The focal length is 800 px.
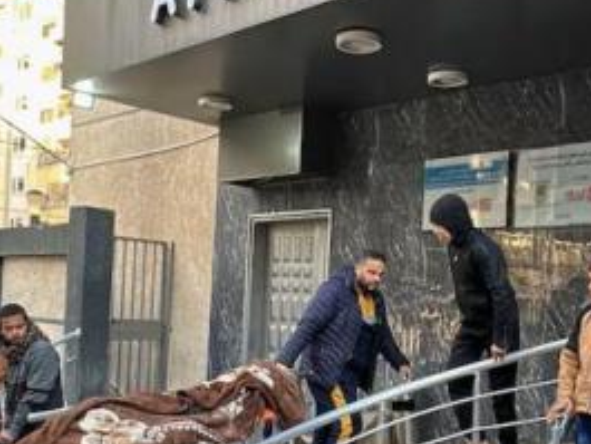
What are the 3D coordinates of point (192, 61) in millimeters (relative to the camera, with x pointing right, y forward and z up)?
(-753, 5904, 1150)

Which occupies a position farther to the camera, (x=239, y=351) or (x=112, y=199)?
(x=112, y=199)

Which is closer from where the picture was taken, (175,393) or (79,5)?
(175,393)

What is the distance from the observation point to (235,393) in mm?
4776

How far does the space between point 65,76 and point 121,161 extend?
9.97 feet

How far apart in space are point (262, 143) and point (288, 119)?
14.9 inches

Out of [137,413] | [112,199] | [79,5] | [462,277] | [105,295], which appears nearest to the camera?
[137,413]

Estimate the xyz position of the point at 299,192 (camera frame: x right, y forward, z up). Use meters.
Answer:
(0.02, 7.64, 0.26)

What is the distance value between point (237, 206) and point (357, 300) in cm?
322

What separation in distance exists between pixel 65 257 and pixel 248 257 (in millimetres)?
2234

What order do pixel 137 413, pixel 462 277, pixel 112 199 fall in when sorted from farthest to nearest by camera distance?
pixel 112 199, pixel 462 277, pixel 137 413

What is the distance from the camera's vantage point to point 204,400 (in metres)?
4.59

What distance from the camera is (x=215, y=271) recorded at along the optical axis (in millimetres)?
8185

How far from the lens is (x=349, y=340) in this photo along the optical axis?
16.5ft

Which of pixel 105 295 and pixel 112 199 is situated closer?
pixel 105 295

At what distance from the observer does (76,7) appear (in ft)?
21.2

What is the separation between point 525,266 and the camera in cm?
626

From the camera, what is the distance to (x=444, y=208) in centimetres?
492

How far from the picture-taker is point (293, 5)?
16.0ft

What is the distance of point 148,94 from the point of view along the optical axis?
6892mm

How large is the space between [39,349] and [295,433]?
75.0 inches

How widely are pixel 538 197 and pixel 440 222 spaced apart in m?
1.61

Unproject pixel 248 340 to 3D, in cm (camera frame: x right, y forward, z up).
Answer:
(-46, 783, -116)
